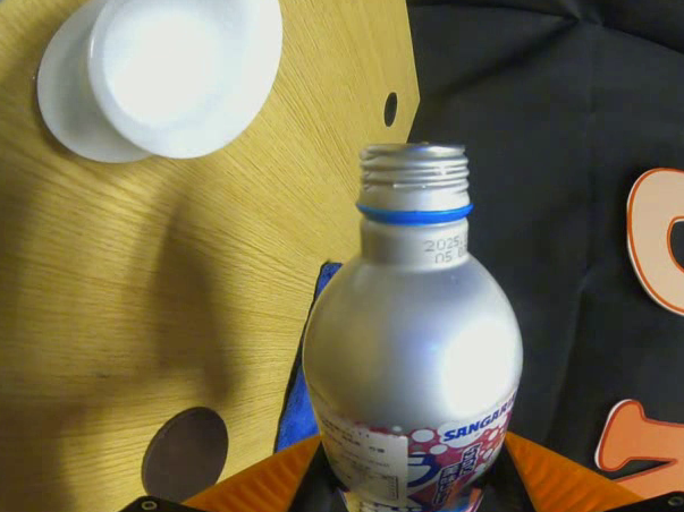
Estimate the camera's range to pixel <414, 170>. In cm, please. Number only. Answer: 7.3
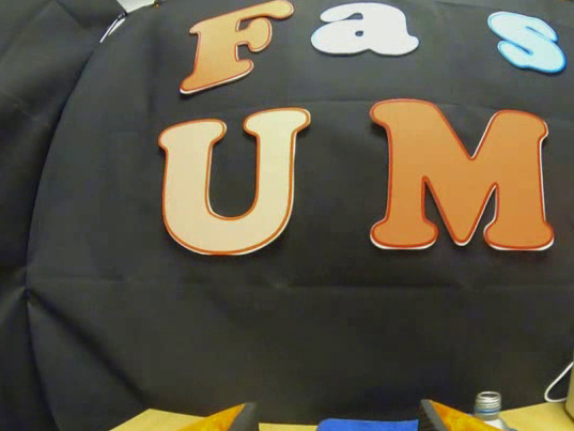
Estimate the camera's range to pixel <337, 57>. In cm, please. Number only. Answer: 65.9
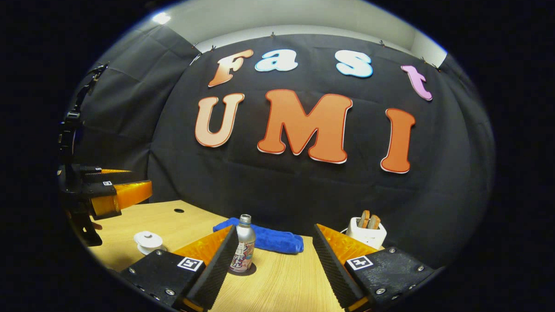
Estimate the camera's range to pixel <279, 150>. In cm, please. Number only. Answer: 17.6
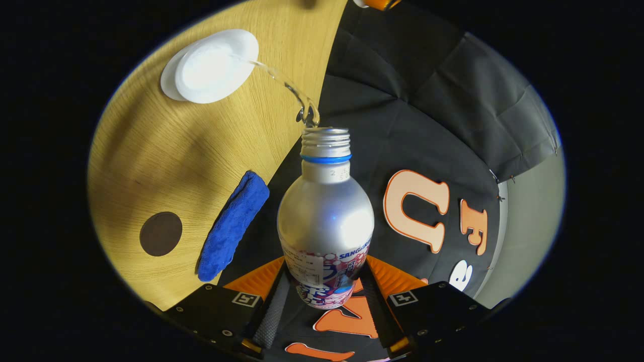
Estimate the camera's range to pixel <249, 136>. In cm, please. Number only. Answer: 22.3
